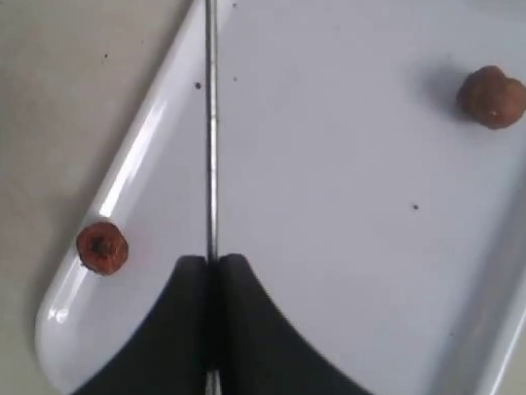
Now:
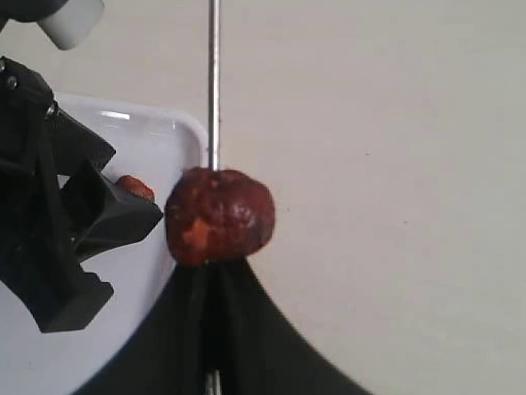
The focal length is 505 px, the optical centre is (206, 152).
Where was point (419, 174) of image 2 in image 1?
out of view
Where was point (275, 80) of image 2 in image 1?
out of view
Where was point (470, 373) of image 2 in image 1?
out of view
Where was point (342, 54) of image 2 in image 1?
out of view
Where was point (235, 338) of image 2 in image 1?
on the gripper
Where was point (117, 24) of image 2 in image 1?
out of view
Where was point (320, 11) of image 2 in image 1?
out of view
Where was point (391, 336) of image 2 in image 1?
out of view
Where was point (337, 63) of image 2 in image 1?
out of view
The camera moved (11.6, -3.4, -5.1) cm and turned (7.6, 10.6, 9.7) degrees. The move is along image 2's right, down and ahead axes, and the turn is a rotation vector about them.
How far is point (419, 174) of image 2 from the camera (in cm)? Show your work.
Match in image 1: out of view, so can't triangulate
Depth ~ 26.4 cm
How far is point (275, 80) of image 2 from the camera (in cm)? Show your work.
Match in image 1: out of view, so can't triangulate
Depth ~ 30.1 cm
